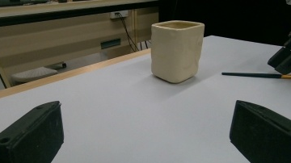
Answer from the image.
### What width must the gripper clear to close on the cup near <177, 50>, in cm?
Approximately 9.9 cm.

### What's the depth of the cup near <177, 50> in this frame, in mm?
Approximately 315 mm.

